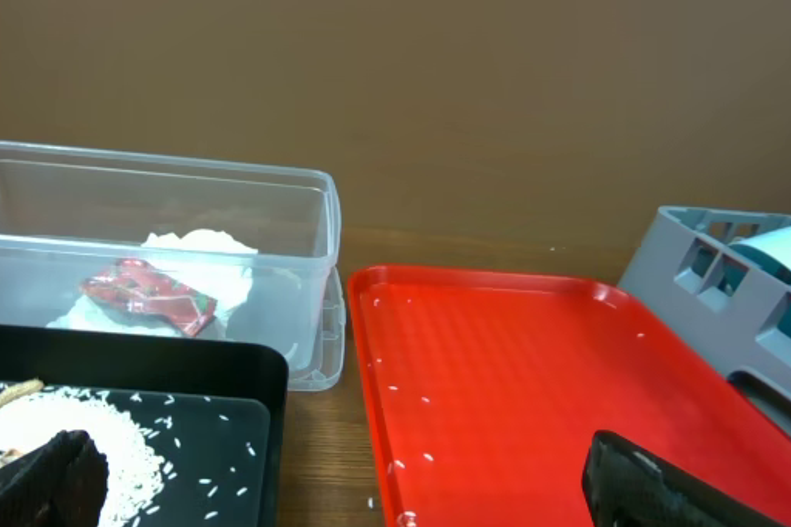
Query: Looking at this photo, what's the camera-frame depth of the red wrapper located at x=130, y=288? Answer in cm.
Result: 31.9 centimetres
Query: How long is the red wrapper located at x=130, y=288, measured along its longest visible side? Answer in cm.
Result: 7.4 centimetres
